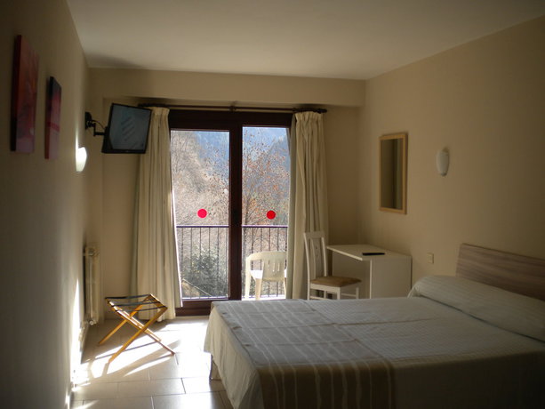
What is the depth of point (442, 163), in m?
4.353
